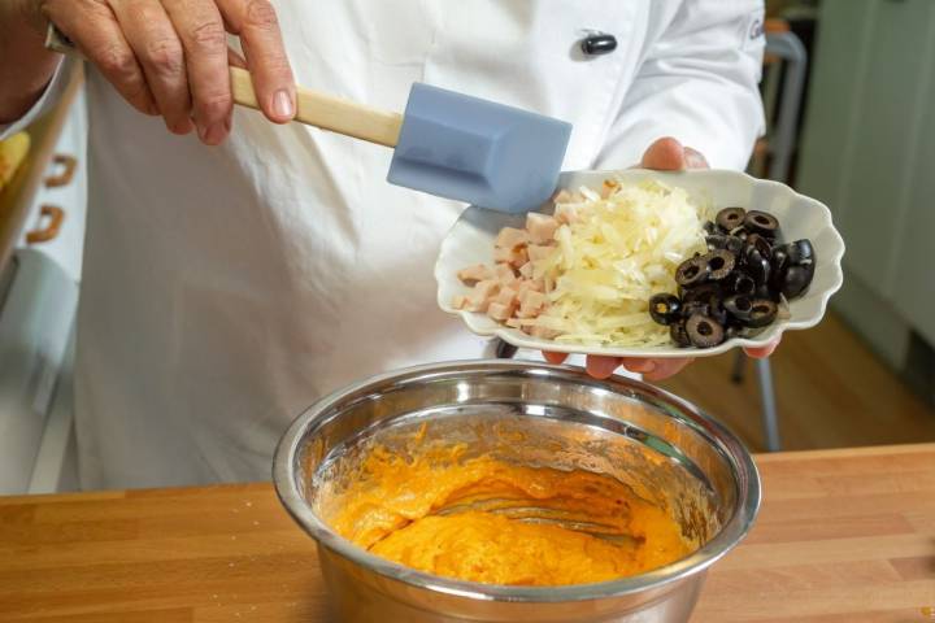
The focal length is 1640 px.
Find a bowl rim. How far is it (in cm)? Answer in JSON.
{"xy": [526, 593], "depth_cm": 75.8}
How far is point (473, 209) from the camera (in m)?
1.008
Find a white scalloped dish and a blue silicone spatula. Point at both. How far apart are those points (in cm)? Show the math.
White scalloped dish: pixel (700, 188), depth: about 100.7 cm
Blue silicone spatula: pixel (447, 143), depth: about 93.4 cm
Offset in the image plane: about 15.6 cm
Depth offset = 100.7 - 93.4 = 7.3 cm
Distance = sqrt(offset in the image plane^2 + depth offset^2) = sqrt(15.6^2 + 7.3^2) = 17.2 cm
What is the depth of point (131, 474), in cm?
125.8
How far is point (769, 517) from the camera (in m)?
0.992
